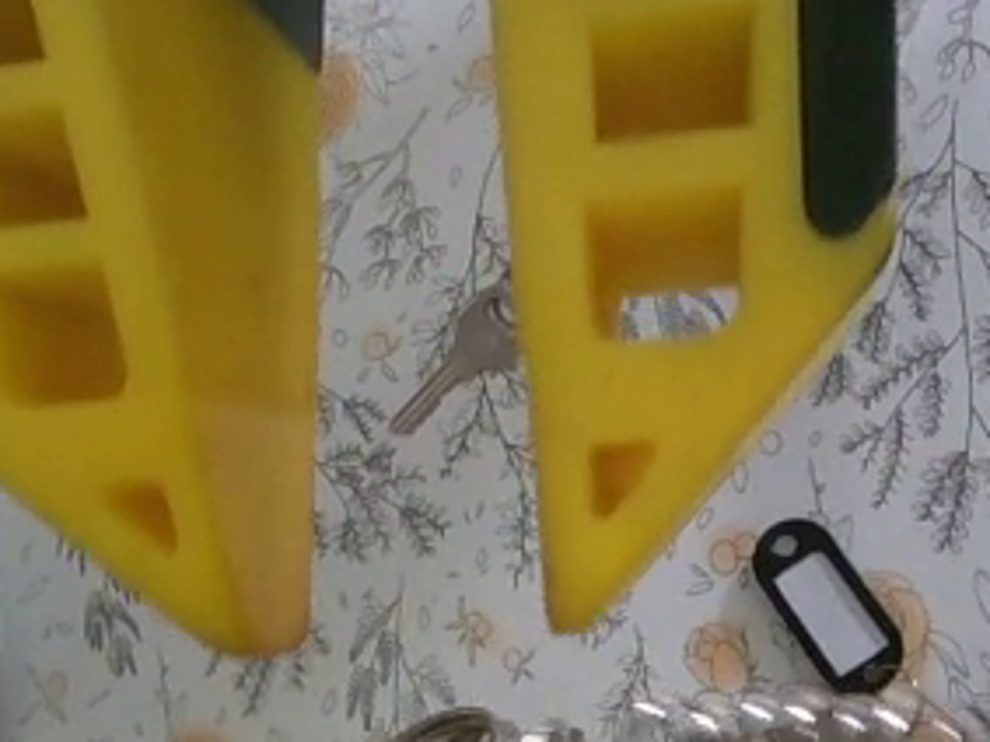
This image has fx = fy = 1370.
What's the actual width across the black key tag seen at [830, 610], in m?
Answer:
About 0.021 metres.
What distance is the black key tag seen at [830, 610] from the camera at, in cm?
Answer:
Somewhere near 33.5 centimetres.
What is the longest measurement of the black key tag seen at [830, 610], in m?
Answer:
Looks like 0.048 metres.
